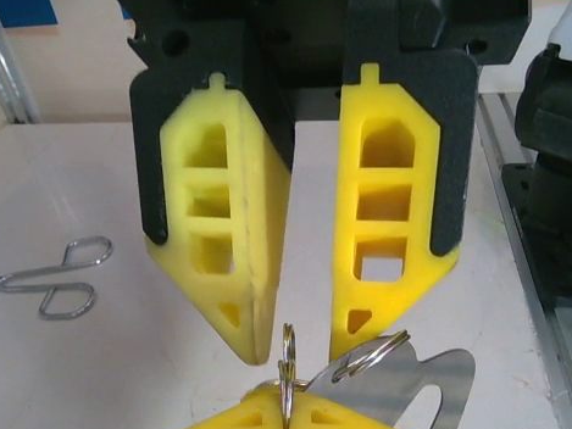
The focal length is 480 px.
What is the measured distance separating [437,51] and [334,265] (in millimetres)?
46

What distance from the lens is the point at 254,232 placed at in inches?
4.30

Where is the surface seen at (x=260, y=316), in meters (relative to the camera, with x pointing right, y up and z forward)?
(-0.006, -0.024, 0.112)

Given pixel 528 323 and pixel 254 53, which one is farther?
pixel 528 323

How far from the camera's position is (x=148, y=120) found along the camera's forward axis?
0.349 feet

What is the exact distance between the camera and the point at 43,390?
1.087 ft

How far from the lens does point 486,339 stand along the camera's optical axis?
33.3cm

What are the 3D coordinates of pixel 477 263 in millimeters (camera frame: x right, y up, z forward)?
(159, -41, 398)

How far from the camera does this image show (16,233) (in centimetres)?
50.4

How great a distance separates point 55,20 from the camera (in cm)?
74.0

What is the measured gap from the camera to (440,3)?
9.3cm

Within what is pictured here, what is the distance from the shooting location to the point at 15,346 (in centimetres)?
36.9

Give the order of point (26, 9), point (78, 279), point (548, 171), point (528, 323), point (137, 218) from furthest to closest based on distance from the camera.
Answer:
point (26, 9)
point (137, 218)
point (78, 279)
point (548, 171)
point (528, 323)

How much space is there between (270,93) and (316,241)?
1.058 ft

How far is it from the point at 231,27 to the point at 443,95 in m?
0.047

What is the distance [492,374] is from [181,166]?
0.925ft

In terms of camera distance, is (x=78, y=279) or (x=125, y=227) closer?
(x=78, y=279)

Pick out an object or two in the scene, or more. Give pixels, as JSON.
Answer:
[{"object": "keyring", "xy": [287, 365]}]
